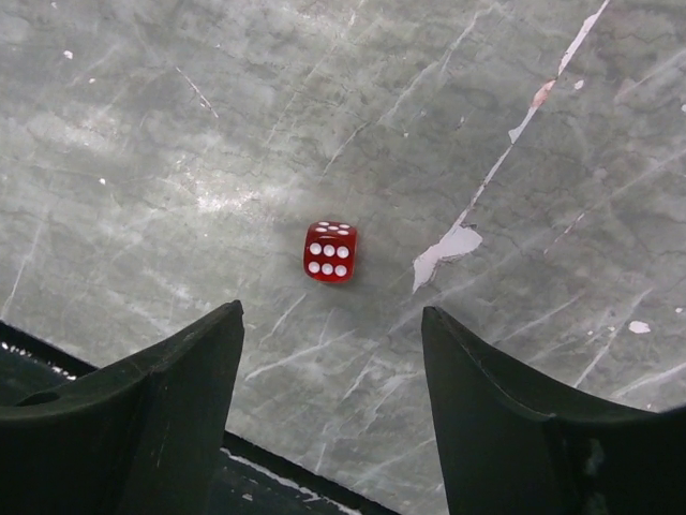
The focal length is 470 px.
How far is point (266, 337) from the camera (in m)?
0.194
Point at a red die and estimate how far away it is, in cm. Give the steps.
Location: (328, 262)
Opposite edges: (326, 281), (332, 222)
Size in pixels = sqrt((332 - 326)^2 + (281 - 222)^2) = 59 px
Real size ≈ 2.1 cm
Depth = focal length * real size / size in pixels = 470 * 2.1 / 59 = 16.7 cm
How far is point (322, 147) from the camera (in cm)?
16.6
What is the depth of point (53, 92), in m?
0.165
